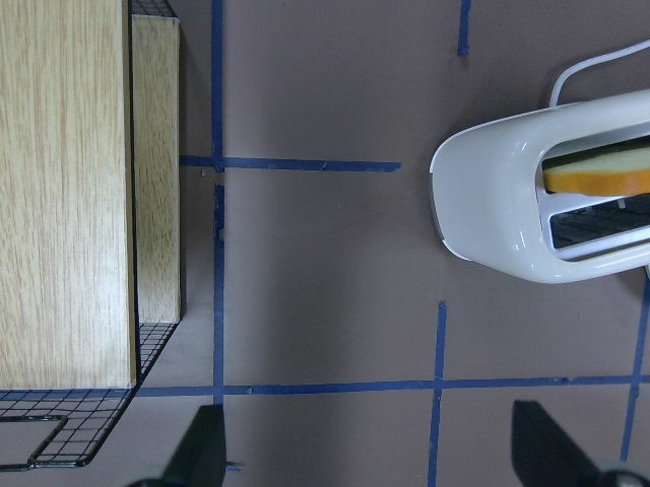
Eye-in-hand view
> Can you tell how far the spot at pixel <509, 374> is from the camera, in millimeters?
Around 532mm.
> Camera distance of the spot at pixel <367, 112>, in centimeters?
Close to 47.0cm.
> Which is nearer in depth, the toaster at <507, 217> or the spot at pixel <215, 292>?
The toaster at <507, 217> is the nearer one.
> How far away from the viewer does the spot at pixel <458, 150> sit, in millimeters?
I'd estimate 416mm.
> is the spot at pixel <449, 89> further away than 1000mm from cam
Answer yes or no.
no
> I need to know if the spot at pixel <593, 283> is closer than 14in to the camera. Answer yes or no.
no
